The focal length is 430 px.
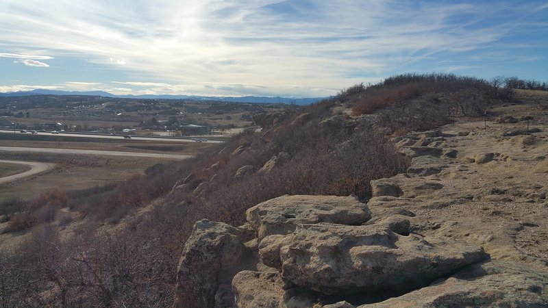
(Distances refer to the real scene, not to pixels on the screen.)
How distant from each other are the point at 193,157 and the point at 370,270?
87.4 feet

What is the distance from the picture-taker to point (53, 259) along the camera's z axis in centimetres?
635

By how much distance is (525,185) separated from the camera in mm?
6238

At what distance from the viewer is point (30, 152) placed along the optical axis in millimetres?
48531

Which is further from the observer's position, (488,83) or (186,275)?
(488,83)

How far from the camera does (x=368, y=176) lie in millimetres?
7414

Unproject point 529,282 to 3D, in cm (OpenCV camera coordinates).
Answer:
(180, 91, 301)

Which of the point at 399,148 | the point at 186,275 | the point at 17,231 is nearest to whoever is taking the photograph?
the point at 186,275

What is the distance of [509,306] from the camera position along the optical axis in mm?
2746

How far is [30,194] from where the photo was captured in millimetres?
28266

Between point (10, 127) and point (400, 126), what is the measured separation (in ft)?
274

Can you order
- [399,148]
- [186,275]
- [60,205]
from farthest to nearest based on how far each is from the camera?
1. [60,205]
2. [399,148]
3. [186,275]

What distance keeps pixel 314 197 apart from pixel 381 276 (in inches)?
95.1

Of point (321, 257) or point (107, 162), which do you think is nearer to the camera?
point (321, 257)

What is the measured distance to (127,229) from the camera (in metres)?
12.1

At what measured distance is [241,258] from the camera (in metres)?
4.98

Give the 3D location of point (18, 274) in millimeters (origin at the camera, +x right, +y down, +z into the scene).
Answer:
(-3518, 1663, 5867)

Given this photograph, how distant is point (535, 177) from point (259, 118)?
22.3 metres

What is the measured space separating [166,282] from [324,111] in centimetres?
1637

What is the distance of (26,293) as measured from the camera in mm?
5332

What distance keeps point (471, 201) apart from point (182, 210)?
7142 mm

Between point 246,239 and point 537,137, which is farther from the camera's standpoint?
point 537,137

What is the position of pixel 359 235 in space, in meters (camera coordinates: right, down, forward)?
(0.75, 0.72, 3.77)
